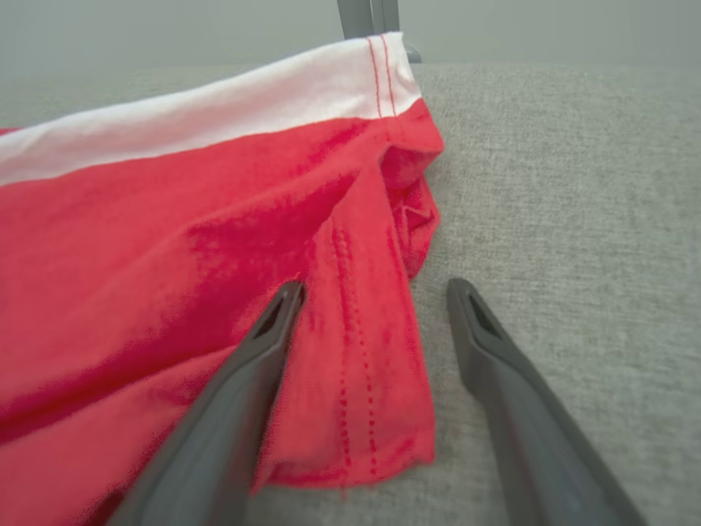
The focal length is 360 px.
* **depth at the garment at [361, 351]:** 8.2 cm
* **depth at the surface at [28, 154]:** 13.3 cm
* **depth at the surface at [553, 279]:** 9.2 cm
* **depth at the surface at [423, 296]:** 9.6 cm
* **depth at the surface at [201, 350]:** 9.6 cm
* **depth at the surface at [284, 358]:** 8.6 cm
